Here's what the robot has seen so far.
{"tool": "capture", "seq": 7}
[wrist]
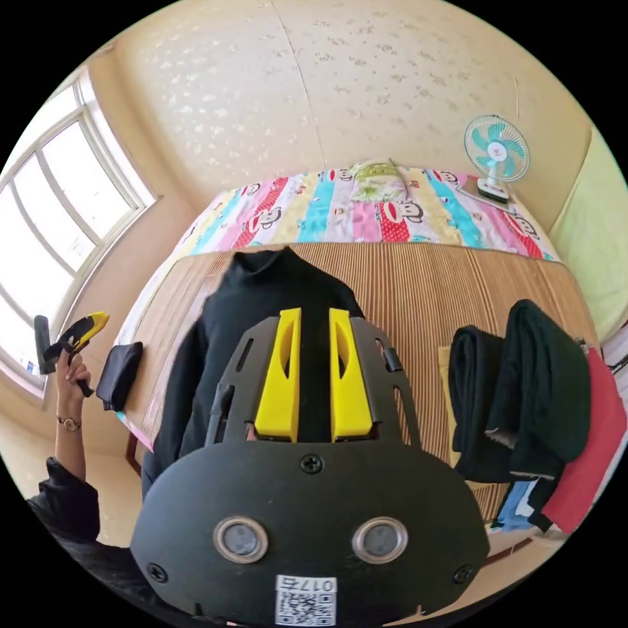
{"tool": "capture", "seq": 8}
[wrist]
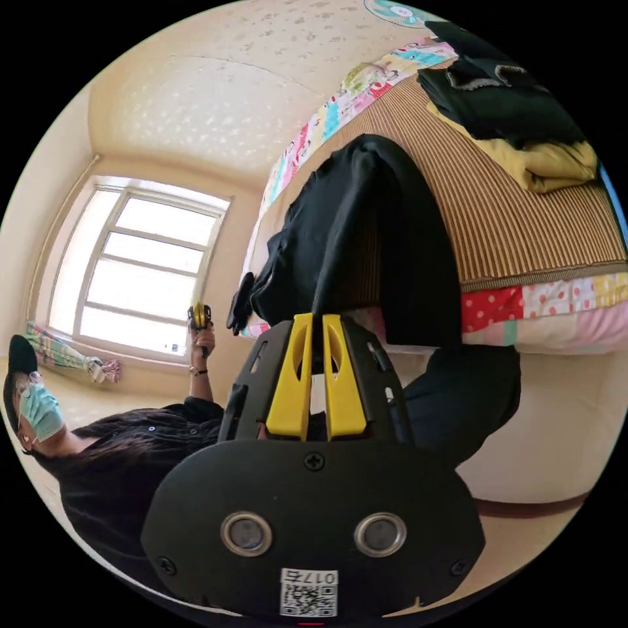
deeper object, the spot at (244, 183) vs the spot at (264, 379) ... the spot at (244, 183)
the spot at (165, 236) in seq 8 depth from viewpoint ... 1.22 metres
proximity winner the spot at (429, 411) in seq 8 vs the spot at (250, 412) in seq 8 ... the spot at (250, 412) in seq 8
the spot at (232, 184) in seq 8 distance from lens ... 1.35 metres
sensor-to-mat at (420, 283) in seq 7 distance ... 0.41 metres
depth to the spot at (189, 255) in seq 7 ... 0.72 metres
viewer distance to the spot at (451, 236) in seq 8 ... 0.16 metres
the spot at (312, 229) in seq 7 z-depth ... 0.60 metres
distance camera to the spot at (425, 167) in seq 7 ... 0.73 metres
